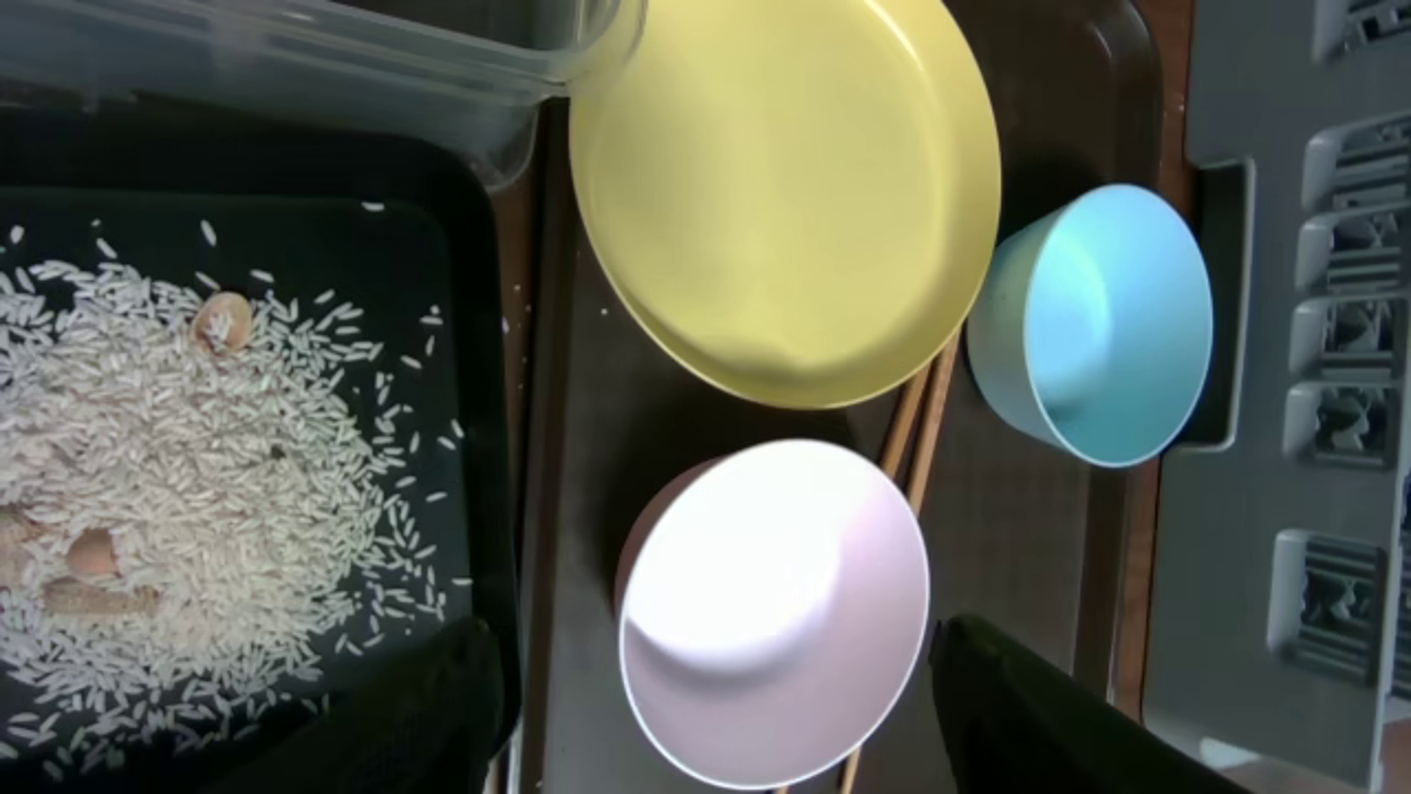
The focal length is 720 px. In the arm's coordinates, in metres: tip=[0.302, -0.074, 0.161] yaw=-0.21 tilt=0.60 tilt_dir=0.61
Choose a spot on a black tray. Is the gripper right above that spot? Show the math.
Black tray: pixel (148, 175)
Where the gripper would land: (512, 489)
Offset right in the picture ~ -0.097 m
Offset up in the picture ~ 0.092 m
Picture right, in the arm's axes = (cos(yaw), sin(yaw)) = (cos(-0.21), sin(-0.21)) = (0.978, -0.208)
Picture up, in the arm's axes = (-sin(yaw), cos(yaw)) = (0.208, 0.978)
Move = offset right * picture right + offset up * picture up = -0.097 * (0.978, -0.208) + 0.092 * (0.208, 0.978) = (-0.076, 0.110) m
New position = tip + move = (0.302, -0.074) + (-0.076, 0.110) = (0.226, 0.036) m
Length of the move = sqrt((-0.076)**2 + 0.110**2) = 0.134 m
Lined up (within 0.02 m)? 0.134 >= 0.02, so no
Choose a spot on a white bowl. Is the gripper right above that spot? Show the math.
White bowl: pixel (772, 574)
Where the gripper would land: (512, 489)
Offset right in the picture ~ 0.103 m
Offset up in the picture ~ -0.041 m
Picture right, in the arm's axes = (cos(yaw), sin(yaw)) = (cos(-0.21), sin(-0.21)) = (0.978, -0.208)
Picture up, in the arm's axes = (-sin(yaw), cos(yaw)) = (0.208, 0.978)
Move = offset right * picture right + offset up * picture up = 0.103 * (0.978, -0.208) + (-0.041) * (0.208, 0.978) = (0.092, -0.062) m
New position = tip + move = (0.302, -0.074) + (0.092, -0.062) = (0.394, -0.136) m
Length of the move = sqrt(0.092**2 + (-0.062)**2) = 0.111 m
Lined up (within 0.02 m)? 0.111 >= 0.02, so no
